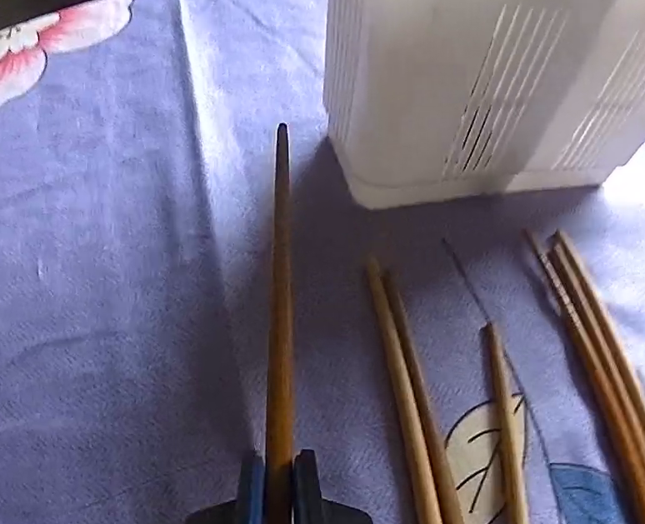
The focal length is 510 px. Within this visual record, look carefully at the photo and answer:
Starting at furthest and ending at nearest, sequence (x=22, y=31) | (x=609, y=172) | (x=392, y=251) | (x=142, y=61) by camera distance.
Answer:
(x=22, y=31) → (x=142, y=61) → (x=609, y=172) → (x=392, y=251)

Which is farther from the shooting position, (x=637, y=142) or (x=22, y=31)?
(x=22, y=31)

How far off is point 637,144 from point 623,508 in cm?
15.1

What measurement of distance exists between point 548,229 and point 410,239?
0.064 metres

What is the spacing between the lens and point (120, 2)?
10.82 inches

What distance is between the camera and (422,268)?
189mm

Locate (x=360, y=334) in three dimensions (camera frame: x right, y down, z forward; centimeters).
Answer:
(1.3, 2.4, 17.4)

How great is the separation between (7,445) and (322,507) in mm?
121

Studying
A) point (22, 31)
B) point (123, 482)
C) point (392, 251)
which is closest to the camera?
point (123, 482)

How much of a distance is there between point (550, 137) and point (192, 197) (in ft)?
0.460

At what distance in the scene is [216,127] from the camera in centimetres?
21.8

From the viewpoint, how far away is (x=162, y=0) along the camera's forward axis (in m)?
0.275

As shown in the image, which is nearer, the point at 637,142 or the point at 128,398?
the point at 128,398

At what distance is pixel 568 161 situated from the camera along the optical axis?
0.195 m

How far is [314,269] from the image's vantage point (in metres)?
0.185

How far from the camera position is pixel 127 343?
166 millimetres

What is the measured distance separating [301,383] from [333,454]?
0.084 ft

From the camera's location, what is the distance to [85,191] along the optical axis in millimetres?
198

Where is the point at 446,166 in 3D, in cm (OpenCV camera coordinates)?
(4.5, -3.5, 18.0)

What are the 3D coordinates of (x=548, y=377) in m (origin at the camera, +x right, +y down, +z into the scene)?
(0.083, 0.039, 0.171)

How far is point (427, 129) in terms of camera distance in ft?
0.529

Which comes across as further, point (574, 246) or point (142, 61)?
point (142, 61)

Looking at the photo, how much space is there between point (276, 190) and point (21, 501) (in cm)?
14.6
